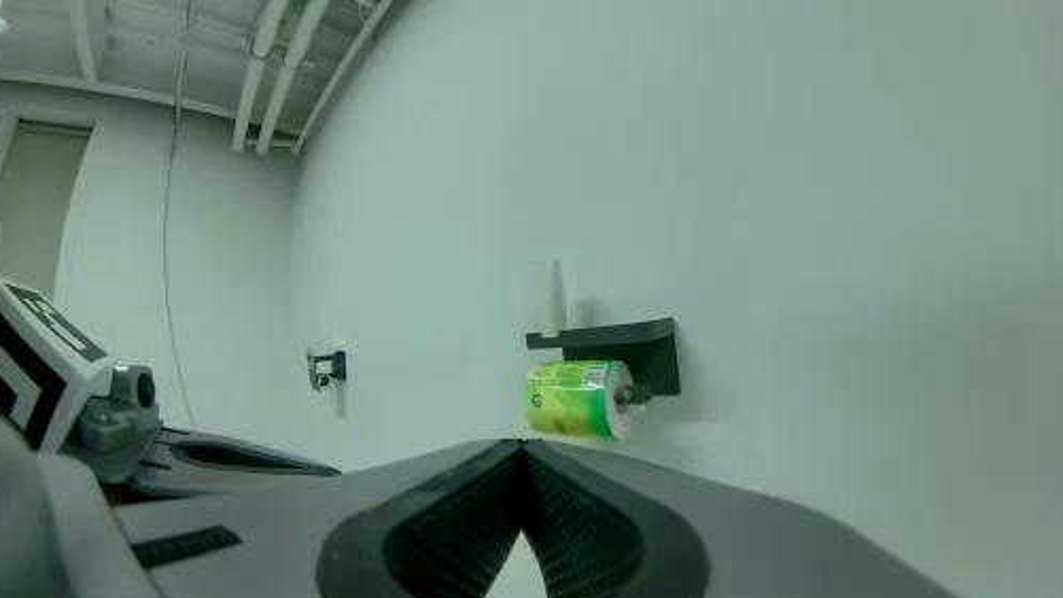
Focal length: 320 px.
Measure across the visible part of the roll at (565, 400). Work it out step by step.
Actual size ≈ 11.6 cm
Opposite edges: (525, 400), (631, 400)
Apparent size = 631 − 525 = 106 px
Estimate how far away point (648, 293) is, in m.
0.389
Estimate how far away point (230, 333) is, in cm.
151.0
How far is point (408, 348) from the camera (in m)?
0.760
